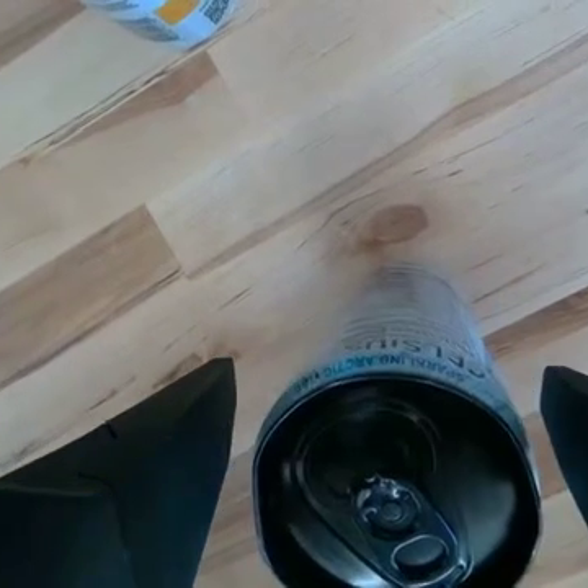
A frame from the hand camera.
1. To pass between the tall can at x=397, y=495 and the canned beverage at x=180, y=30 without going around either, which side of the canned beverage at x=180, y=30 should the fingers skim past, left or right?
right
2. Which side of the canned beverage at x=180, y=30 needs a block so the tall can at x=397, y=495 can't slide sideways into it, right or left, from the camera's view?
right
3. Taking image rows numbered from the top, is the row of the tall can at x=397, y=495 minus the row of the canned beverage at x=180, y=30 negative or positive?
positive
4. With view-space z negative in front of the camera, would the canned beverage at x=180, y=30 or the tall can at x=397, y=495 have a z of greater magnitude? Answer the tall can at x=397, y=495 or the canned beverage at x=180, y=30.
the canned beverage
